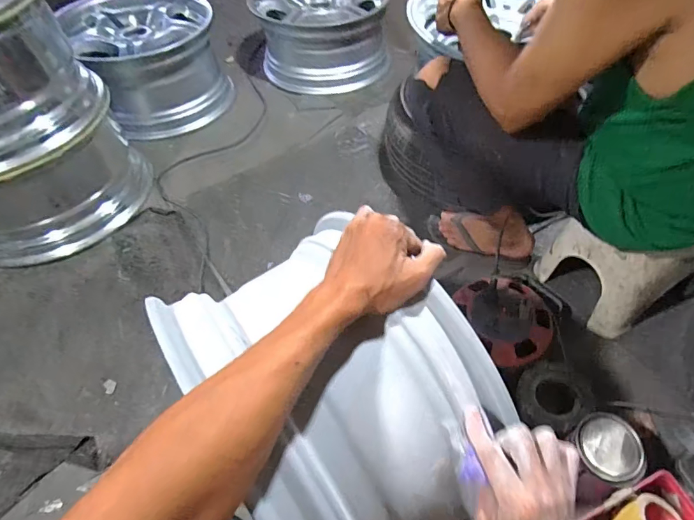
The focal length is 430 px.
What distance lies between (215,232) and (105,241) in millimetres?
258

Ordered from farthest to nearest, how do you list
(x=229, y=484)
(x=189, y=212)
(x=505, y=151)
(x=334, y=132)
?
1. (x=334, y=132)
2. (x=189, y=212)
3. (x=505, y=151)
4. (x=229, y=484)

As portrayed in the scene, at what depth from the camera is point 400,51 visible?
1.564 m

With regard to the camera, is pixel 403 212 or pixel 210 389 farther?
pixel 403 212

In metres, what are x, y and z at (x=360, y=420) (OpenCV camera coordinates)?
(0.013, 0.143, 0.365)

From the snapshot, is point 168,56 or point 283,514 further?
point 168,56

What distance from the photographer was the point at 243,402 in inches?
10.98

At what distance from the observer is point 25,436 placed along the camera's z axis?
0.805m

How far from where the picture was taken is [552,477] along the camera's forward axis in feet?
1.039

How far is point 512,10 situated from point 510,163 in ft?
1.680

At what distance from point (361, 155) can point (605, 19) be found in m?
0.816

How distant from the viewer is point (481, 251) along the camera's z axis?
97.0 centimetres

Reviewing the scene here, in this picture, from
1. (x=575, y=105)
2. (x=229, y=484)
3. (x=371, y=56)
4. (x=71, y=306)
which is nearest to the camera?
(x=229, y=484)

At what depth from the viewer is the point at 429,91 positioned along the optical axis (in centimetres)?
70.3

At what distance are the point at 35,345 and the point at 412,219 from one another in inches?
34.51

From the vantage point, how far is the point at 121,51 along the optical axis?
1.278 m

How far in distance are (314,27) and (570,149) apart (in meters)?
1.008

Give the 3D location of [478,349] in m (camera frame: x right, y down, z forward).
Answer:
(0.123, 0.084, 0.378)

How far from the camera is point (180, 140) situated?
1391 millimetres

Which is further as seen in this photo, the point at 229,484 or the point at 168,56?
the point at 168,56

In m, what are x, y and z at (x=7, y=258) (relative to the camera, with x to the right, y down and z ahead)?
(-0.806, 0.006, 1.132)

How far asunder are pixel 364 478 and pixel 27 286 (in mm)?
1024

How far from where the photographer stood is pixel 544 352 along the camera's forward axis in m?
0.735
